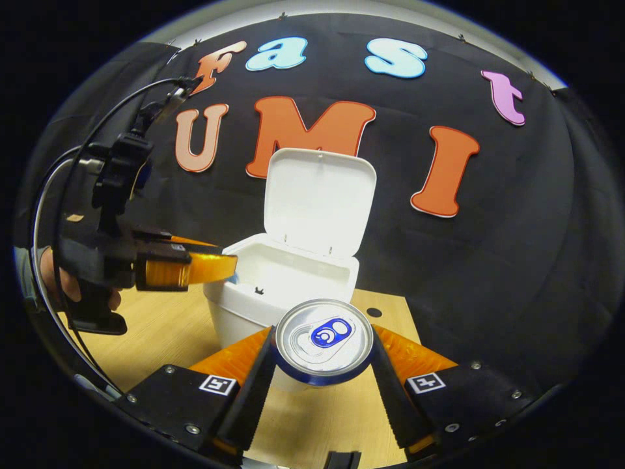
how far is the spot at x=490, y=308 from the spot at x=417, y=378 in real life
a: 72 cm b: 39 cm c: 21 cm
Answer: a
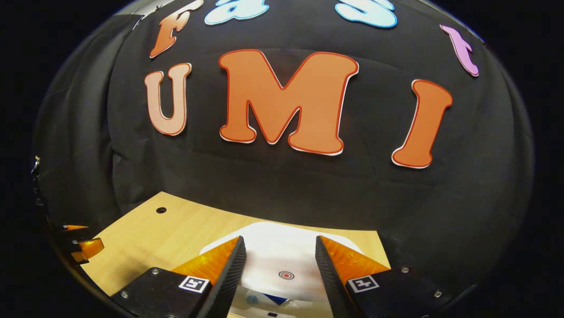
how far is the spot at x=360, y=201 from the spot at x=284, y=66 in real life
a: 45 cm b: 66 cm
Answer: a
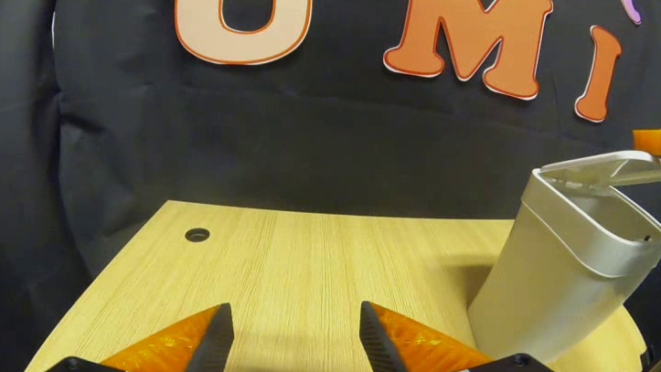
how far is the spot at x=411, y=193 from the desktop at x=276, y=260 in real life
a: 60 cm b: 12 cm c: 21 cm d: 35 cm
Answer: d
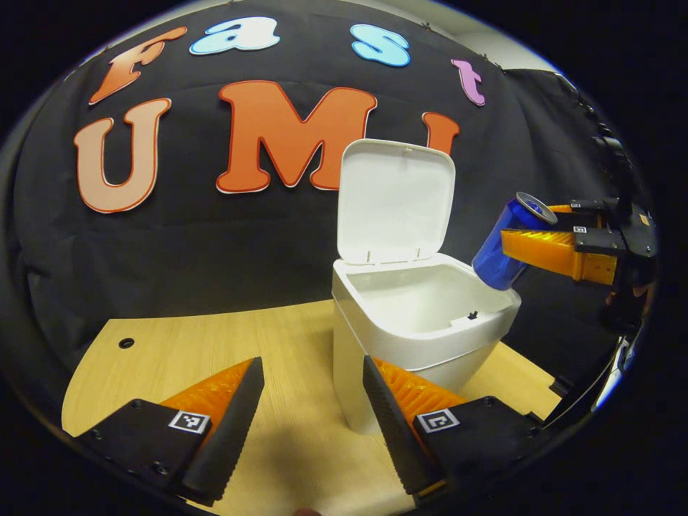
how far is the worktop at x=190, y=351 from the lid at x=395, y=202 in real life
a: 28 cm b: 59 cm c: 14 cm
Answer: b
